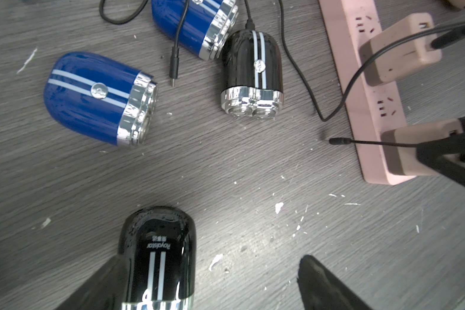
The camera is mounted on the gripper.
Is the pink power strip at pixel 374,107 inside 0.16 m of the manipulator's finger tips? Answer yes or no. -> No.
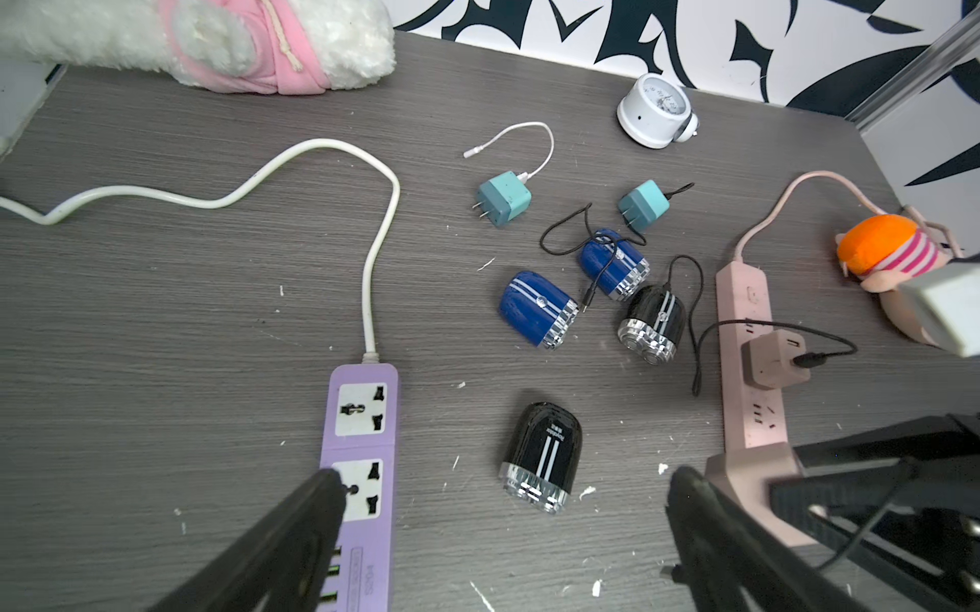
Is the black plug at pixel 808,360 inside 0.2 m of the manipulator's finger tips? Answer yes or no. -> No.
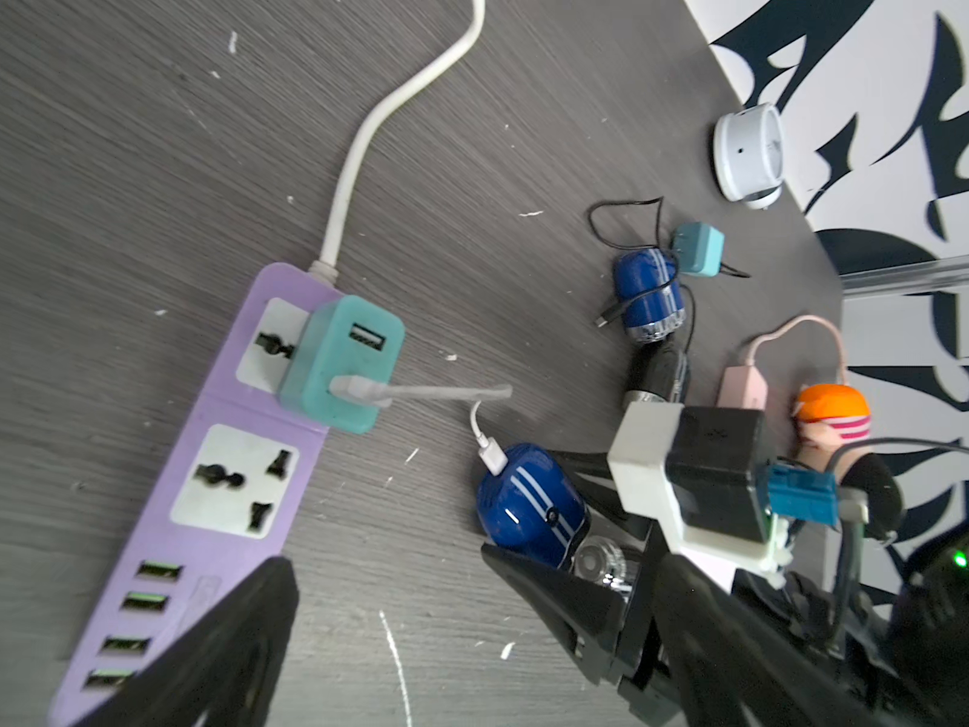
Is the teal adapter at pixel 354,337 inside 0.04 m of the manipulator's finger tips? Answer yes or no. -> No.
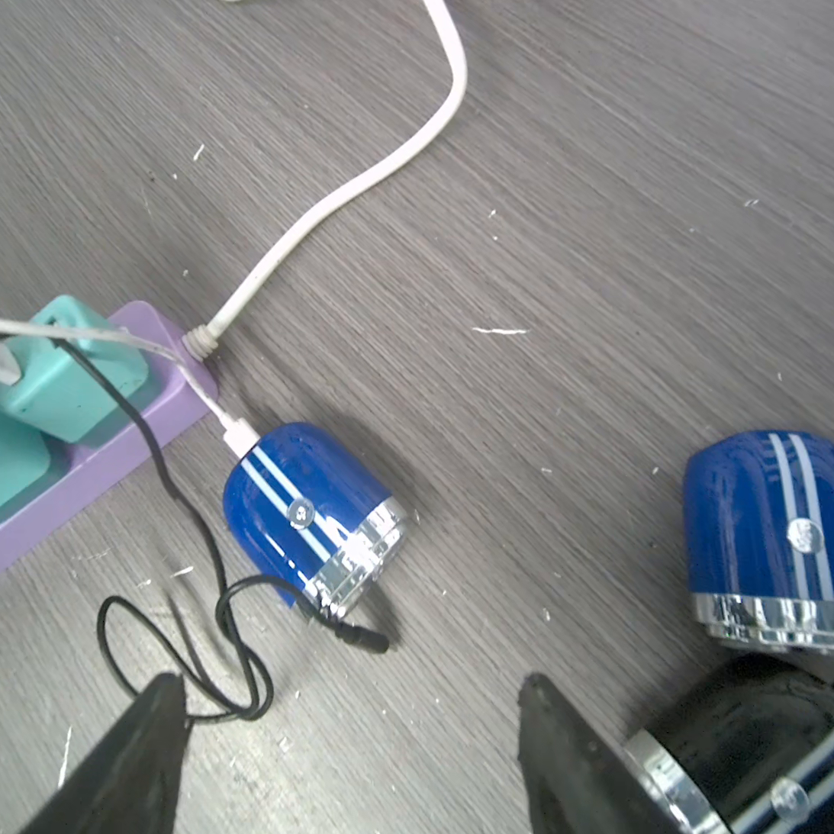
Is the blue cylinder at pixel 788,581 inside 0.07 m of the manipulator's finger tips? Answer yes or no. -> No.
